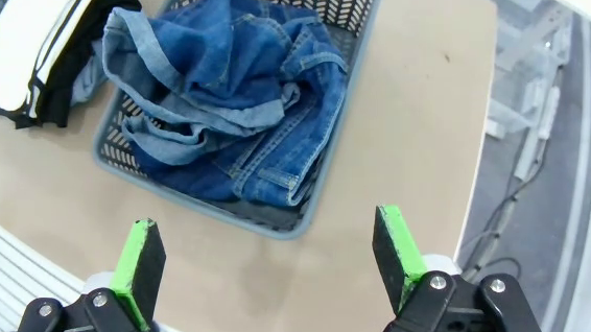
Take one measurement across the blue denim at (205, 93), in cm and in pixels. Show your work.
Physical size ≈ 20.5 cm
Opposite edges: (119, 87), (340, 104)
Apparent size = √((340 − 119)² + (104 − 87)²) = 222 px
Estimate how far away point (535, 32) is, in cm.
78.9
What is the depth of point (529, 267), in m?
1.205
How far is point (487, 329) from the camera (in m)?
0.082
